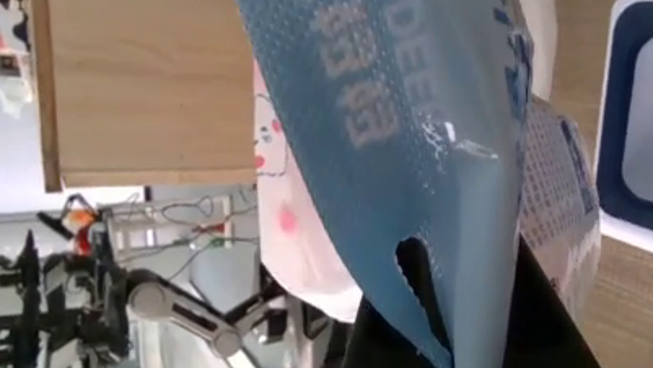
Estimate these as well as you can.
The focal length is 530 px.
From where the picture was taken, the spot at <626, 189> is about 21.8 cm away.
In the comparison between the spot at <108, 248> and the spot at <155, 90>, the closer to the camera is the spot at <155, 90>.
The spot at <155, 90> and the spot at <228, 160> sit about 12.7 cm from each other.
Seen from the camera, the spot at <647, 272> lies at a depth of 26.4 cm.
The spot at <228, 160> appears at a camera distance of 74.9 cm.
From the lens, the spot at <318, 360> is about 230.6 cm away.
